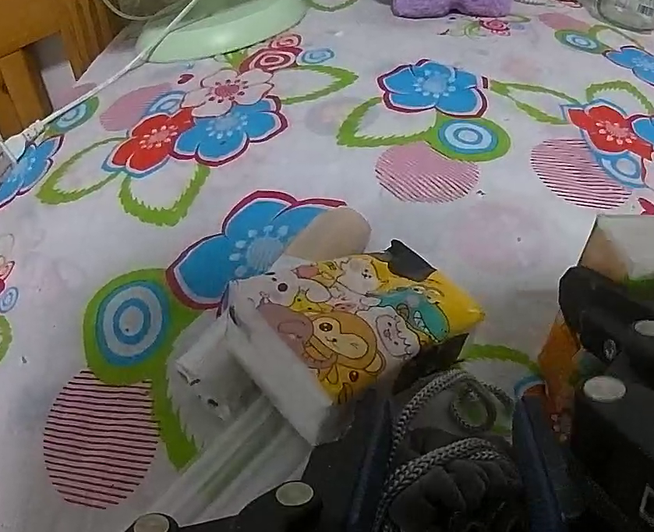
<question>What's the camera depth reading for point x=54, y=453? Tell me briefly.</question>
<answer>Somewhere near 164 mm.</answer>
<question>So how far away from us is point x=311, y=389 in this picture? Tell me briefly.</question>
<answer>125 mm or so.</answer>
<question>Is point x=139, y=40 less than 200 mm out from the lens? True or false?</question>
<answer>false</answer>
